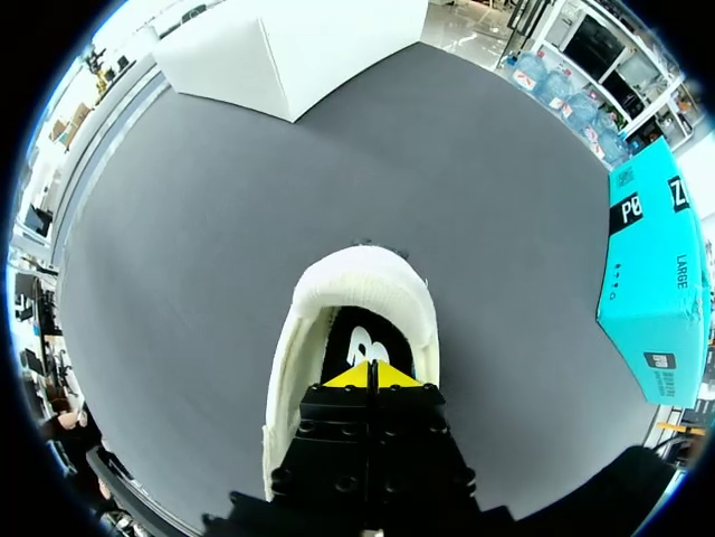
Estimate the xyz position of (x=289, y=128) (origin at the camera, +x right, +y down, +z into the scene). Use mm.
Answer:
(-90, -158, 204)

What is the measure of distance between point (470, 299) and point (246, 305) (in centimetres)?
18.5

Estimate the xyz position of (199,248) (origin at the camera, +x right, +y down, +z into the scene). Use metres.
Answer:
(-0.168, -0.025, 0.180)

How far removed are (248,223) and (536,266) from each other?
0.272 m

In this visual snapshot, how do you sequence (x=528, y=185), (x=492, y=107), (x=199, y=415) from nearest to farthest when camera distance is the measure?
(x=199, y=415) < (x=528, y=185) < (x=492, y=107)

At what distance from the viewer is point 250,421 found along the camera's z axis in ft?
0.512

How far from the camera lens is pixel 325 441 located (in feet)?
0.199

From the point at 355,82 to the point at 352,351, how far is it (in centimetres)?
30.0

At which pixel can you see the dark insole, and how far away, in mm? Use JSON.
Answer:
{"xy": [355, 340], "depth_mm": 128}

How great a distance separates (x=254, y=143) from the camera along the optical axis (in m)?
0.200

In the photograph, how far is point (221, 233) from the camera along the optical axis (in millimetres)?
183

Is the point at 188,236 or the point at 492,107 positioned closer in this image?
the point at 188,236

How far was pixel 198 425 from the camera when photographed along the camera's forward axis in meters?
0.150

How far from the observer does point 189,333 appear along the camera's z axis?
6.54 inches

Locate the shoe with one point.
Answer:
[360,286]

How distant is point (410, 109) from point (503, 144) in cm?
11.4

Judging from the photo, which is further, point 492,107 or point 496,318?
point 492,107

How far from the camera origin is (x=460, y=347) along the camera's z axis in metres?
0.174

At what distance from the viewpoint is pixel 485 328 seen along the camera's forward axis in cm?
17.7
